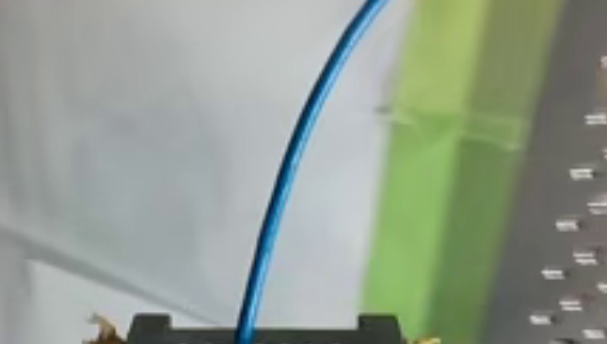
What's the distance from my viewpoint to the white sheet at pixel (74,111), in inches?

approximately 15.7 in

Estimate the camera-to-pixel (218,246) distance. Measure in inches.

approximately 15.2 in

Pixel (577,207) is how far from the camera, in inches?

approximately 12.6 in

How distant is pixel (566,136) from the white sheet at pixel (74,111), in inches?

approximately 8.6 in

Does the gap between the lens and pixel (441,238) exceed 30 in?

no

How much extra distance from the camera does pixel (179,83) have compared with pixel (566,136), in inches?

approximately 2.2 in

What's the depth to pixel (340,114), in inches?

approximately 13.6 in

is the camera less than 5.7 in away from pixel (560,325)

no

